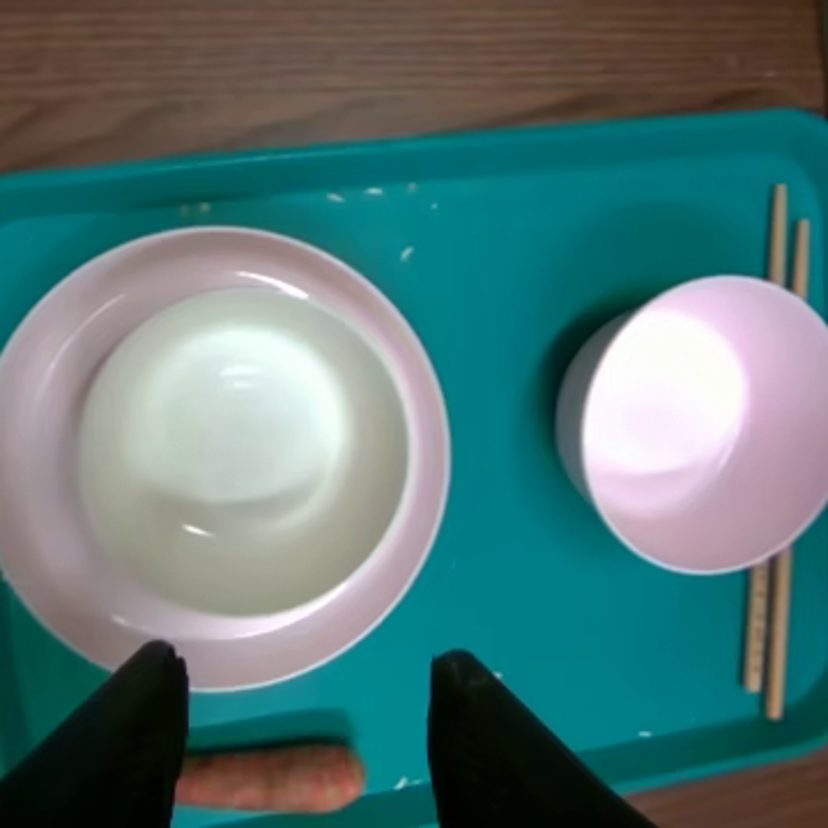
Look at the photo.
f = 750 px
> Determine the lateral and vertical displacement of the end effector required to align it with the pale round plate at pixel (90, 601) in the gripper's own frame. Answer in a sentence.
In the tool frame, pointing the fingers straight at the pale round plate at pixel (90, 601) calls for a shift of 8.8 centimetres left and 12.8 centimetres down.
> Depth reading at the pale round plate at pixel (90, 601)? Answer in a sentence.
Judging by eye, the pale round plate at pixel (90, 601) is 30.2 centimetres from the camera.
